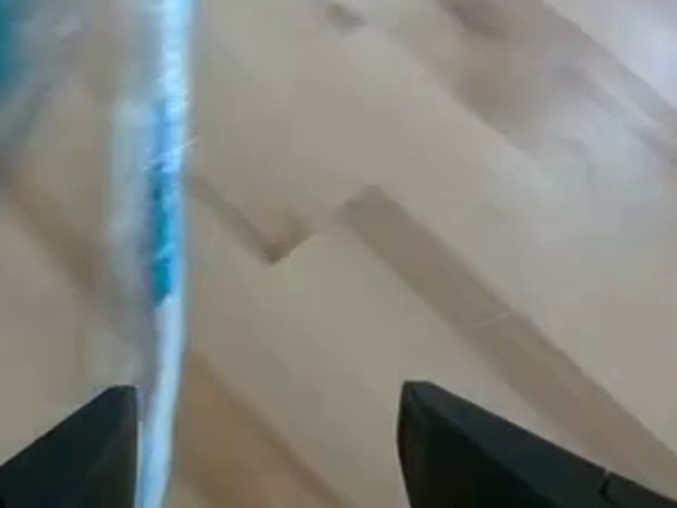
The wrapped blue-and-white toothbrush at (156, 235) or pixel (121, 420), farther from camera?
The wrapped blue-and-white toothbrush at (156, 235).
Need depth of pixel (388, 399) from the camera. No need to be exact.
19 cm.
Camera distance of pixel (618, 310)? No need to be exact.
23 cm.
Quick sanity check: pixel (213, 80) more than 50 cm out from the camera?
No.
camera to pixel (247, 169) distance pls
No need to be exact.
22 cm.
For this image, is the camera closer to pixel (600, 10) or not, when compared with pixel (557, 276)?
No.
